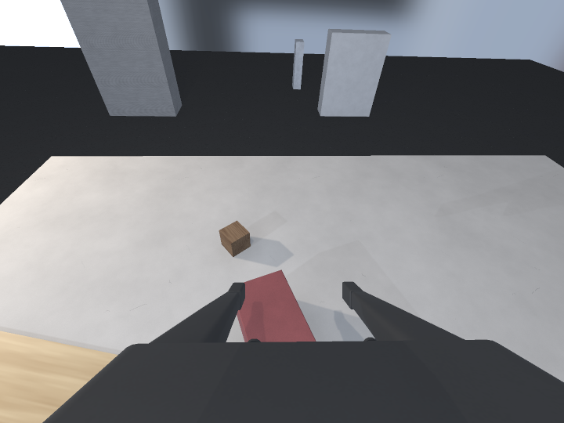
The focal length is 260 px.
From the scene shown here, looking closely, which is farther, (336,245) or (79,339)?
(336,245)

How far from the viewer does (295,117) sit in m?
2.29

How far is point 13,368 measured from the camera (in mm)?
222

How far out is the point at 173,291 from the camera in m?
0.28

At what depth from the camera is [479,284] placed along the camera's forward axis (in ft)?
0.99

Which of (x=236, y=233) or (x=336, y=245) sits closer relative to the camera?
(x=236, y=233)

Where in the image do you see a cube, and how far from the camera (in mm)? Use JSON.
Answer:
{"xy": [235, 238], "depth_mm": 304}

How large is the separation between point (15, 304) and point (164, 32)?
2.33 m

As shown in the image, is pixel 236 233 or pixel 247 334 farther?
pixel 236 233

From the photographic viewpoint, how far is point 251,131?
2.08 meters

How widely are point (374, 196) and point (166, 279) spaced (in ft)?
1.04

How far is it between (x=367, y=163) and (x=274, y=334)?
37.0 cm

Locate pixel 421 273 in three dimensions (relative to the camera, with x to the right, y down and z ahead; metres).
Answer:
(0.166, 0.074, 0.310)

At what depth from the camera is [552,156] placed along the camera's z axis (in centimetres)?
197.5

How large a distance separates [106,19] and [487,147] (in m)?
2.91

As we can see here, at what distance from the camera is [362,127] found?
87.00 inches

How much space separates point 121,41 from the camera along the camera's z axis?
72.08 inches

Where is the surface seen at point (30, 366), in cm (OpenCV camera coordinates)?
(-21.6, 13.4, 22.3)
